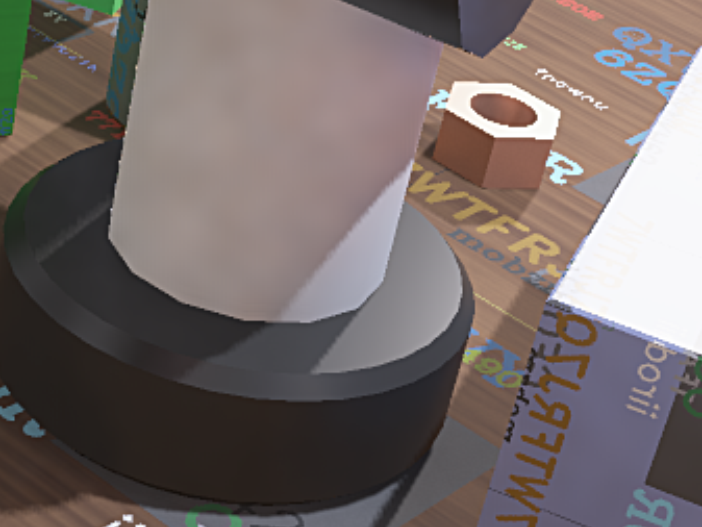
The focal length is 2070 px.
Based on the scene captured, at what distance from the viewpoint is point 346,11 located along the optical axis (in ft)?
1.331

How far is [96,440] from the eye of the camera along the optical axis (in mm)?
438

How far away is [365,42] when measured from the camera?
1.347ft

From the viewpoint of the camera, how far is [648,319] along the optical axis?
15.27 inches

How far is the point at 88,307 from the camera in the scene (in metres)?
0.433

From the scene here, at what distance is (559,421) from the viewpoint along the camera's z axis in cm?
39.7
